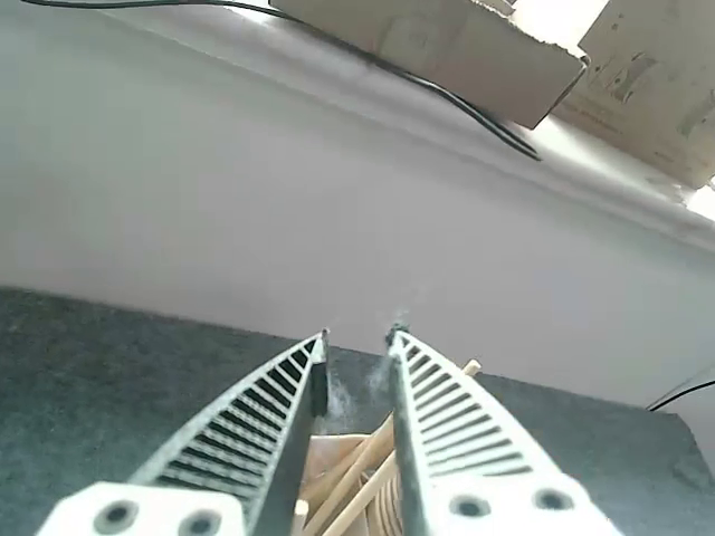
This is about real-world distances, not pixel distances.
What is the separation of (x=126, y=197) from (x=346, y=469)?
24.7 cm

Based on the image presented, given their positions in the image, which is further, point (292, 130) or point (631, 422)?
point (631, 422)

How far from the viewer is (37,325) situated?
0.39 metres

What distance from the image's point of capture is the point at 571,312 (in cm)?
50.0

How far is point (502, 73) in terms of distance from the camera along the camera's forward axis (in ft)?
0.99

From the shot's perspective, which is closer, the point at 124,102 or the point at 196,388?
the point at 124,102

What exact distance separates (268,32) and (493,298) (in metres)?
0.31

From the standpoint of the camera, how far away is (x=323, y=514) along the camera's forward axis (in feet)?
0.80

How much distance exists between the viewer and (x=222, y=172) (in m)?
0.36

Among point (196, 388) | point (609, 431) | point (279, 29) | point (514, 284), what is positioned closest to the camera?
point (279, 29)

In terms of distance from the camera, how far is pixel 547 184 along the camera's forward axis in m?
0.37

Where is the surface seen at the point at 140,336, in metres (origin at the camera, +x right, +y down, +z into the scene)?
(-0.179, 0.057, 0.417)

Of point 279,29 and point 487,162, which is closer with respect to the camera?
point 279,29

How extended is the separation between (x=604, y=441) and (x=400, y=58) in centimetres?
47.5

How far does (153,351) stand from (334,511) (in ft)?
0.77

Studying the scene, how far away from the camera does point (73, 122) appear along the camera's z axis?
0.32 m

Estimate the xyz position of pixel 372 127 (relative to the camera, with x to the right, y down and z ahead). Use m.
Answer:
(0.010, -0.095, 0.342)

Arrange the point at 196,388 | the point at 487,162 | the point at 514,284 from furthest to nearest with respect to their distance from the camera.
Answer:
the point at 514,284 → the point at 196,388 → the point at 487,162

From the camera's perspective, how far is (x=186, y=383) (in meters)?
0.40

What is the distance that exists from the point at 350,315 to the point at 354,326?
0.055ft

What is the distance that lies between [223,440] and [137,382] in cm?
33.3

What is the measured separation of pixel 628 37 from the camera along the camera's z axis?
37.7 centimetres

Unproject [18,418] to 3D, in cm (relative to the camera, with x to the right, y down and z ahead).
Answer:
(-22.4, 10.0, 33.3)
